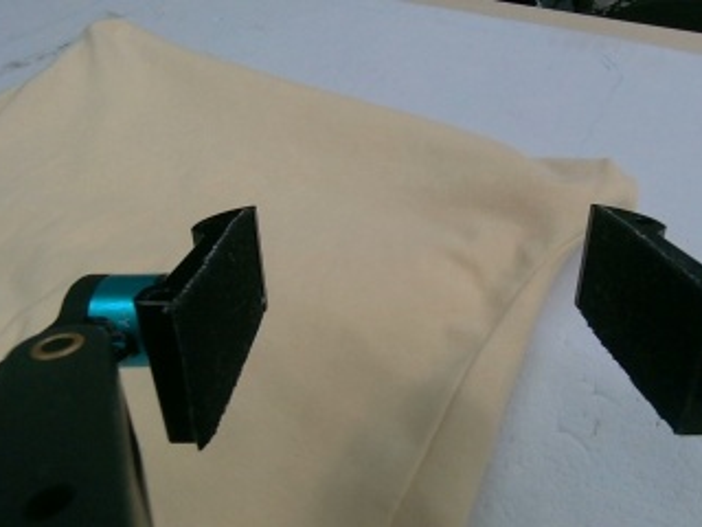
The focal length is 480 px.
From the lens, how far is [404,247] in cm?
20.7

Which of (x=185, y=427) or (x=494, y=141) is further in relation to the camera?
(x=494, y=141)

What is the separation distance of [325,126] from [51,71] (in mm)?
217

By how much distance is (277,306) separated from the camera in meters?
0.195

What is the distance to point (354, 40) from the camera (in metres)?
0.358

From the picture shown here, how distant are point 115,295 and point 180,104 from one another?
0.258 metres

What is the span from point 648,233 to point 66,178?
0.926 ft

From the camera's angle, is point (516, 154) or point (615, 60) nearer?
point (516, 154)

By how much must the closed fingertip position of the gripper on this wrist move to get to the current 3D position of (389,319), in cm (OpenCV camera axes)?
(-0.1, 1.6, 7.8)

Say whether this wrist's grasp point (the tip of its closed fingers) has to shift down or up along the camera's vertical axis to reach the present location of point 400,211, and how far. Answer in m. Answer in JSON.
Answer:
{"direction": "up", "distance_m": 0.030}

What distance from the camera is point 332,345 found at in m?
0.183

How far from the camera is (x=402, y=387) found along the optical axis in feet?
0.559

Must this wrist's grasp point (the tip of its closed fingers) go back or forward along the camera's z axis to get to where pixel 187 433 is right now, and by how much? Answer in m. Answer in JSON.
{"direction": "back", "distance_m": 0.032}

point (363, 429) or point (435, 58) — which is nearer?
point (363, 429)

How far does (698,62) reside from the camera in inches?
11.33

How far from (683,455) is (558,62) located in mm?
256

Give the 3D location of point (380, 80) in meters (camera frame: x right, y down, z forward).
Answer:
(0.020, -0.121, 0.315)

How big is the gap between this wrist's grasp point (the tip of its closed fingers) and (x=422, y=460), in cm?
7.1

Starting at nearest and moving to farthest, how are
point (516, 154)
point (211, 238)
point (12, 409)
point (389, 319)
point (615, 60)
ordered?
1. point (12, 409)
2. point (211, 238)
3. point (389, 319)
4. point (516, 154)
5. point (615, 60)

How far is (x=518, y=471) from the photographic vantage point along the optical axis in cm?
14.6

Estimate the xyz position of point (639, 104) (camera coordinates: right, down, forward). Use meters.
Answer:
(0.168, -0.093, 0.266)

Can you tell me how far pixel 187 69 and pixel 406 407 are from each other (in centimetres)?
28.4

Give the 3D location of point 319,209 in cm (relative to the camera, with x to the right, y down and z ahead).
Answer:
(-1.5, -2.5, 22.6)

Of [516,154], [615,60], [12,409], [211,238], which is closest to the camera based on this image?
[12,409]

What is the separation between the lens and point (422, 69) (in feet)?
1.048

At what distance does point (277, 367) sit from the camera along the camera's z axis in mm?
178

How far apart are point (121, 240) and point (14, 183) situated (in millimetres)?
90
